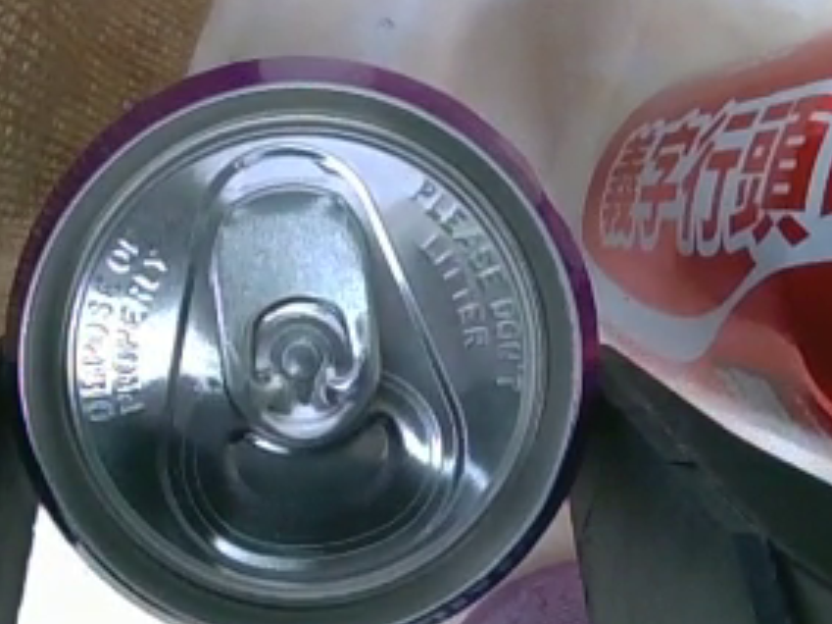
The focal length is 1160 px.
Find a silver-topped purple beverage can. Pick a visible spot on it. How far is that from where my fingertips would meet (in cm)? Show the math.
Where the fingertips would meet: at (317, 369), depth ~ 14.9 cm
Silver-topped purple beverage can: at (304, 319), depth ~ 11.9 cm
Ahead = object depth - fingertip depth = 11.9 - 14.9 = -3.0 cm
Right of the fingertips ~ -0.1 cm
Down from the fingertips ~ -0.9 cm
Distance = sqrt(ahead**2 + right**2 + down**2) = sqrt((-3.0)**2 + (-0.1)**2 + (-0.9)**2) = 3.1 cm
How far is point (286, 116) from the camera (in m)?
0.118
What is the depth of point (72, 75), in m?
0.166
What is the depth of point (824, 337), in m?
0.122
